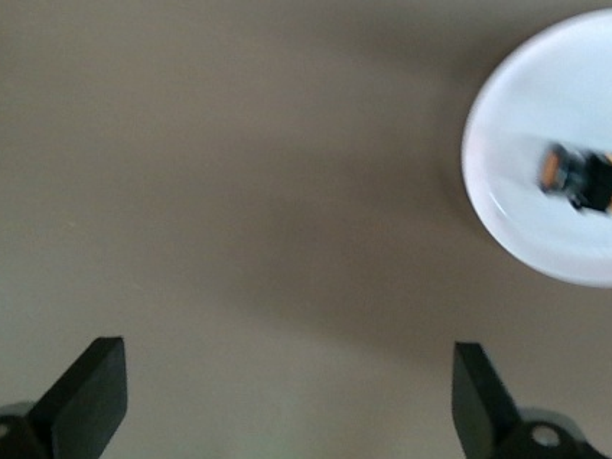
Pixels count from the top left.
the orange switch located at (x=602, y=184) left-right relation to gripper = right
the orange switch located at (x=602, y=184) offset from the gripper tips along pointing direction = 186 mm
